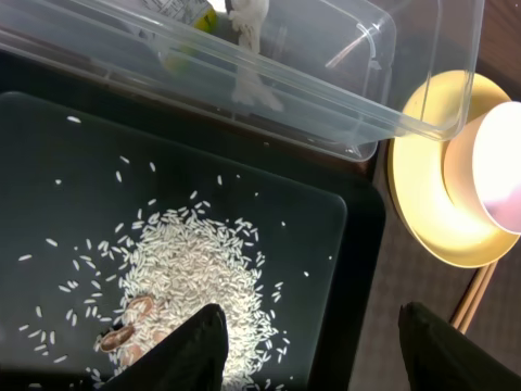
> In the end effector's frame, what displacement reaches the black tray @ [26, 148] in cm?
The black tray is 16.7 centimetres to the left, 0.7 centimetres up and 12.6 centimetres forward.
